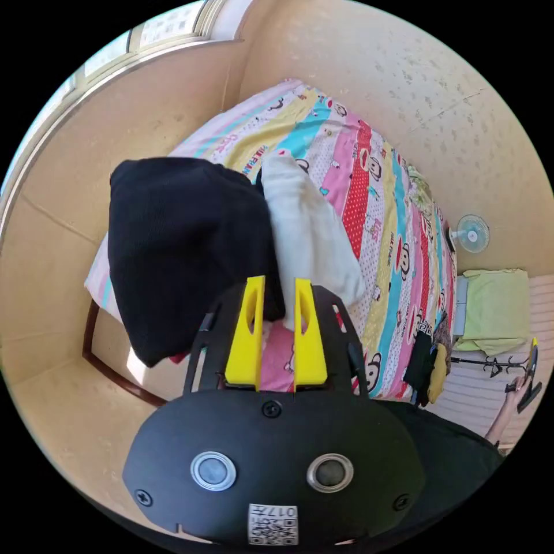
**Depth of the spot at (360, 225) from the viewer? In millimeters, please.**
602 millimeters

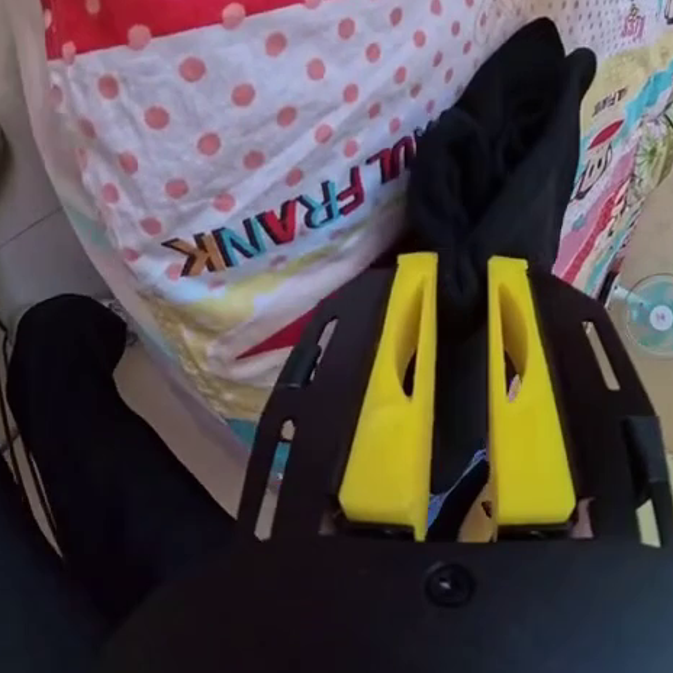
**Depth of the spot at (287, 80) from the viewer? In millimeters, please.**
152 millimeters

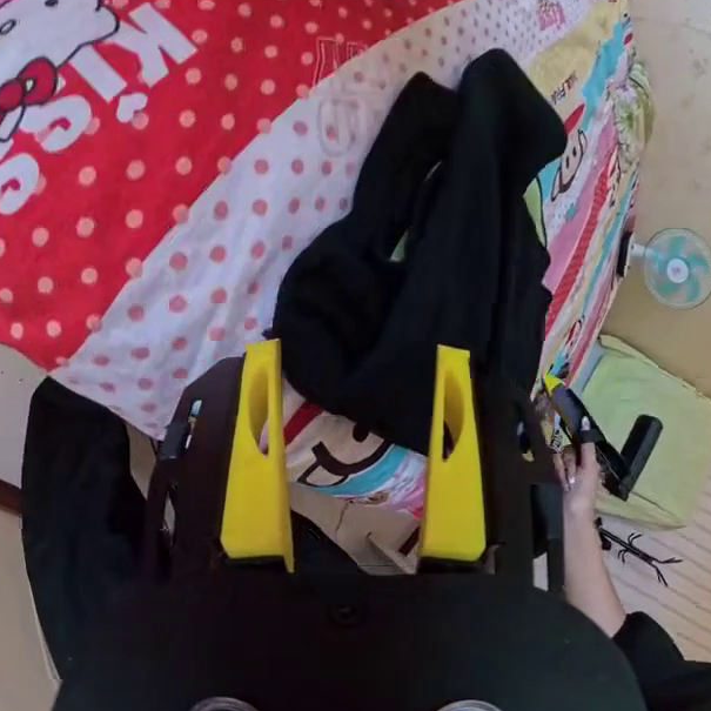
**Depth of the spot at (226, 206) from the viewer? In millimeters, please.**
159 millimeters

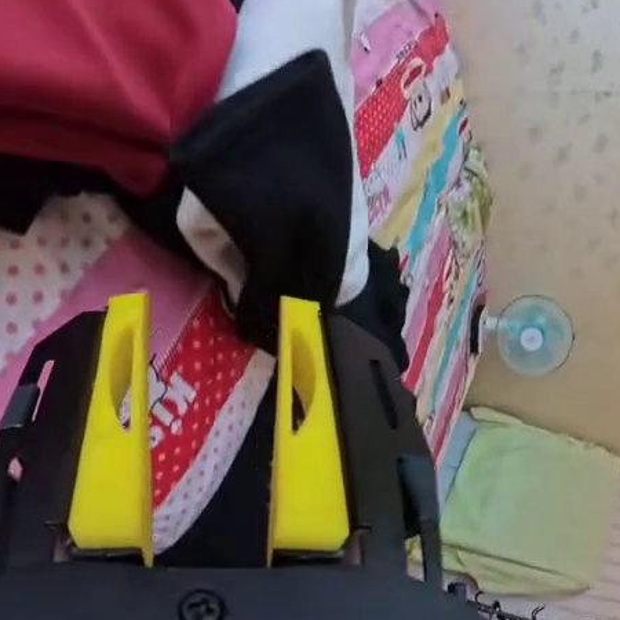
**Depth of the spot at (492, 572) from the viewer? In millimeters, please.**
2165 millimeters

